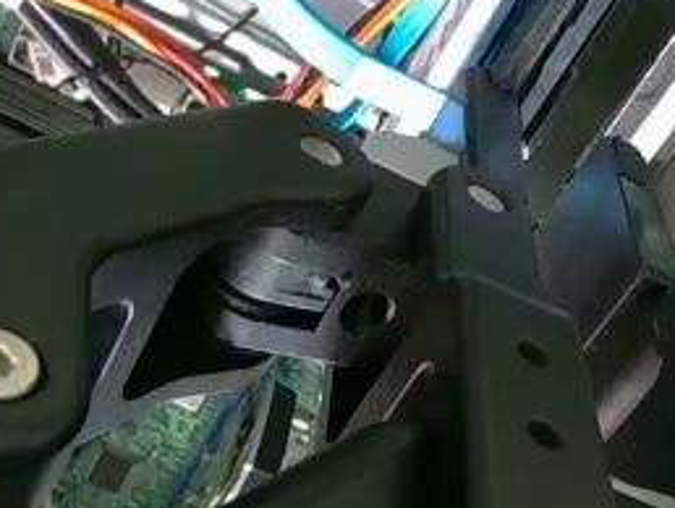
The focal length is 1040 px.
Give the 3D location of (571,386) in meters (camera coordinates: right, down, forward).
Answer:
(0.021, 0.012, 0.089)

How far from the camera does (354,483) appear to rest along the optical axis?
0.08m

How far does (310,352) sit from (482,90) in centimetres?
5.8

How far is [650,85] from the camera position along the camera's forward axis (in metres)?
0.18

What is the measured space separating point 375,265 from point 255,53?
0.849ft

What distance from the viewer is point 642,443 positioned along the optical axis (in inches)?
4.44

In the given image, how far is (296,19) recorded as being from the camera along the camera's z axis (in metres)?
0.18

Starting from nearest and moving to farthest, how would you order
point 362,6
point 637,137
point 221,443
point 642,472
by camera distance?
point 642,472 < point 637,137 < point 362,6 < point 221,443

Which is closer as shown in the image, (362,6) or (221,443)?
(362,6)

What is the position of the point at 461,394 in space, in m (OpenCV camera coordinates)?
(0.010, 0.012, 0.085)

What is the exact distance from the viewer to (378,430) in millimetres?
87

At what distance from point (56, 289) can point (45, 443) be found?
0.047 feet

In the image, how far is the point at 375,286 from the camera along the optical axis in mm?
111

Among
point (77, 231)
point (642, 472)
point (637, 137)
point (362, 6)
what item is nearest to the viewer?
point (77, 231)

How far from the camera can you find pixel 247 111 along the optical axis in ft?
0.37

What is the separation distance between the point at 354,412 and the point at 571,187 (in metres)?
0.06

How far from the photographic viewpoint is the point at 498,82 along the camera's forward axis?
0.15 meters

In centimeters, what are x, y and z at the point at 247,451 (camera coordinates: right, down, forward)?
(-3.0, 6.8, 36.3)

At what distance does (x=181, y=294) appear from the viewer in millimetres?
107

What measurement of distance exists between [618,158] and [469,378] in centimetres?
7.5

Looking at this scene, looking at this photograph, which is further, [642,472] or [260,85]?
[260,85]
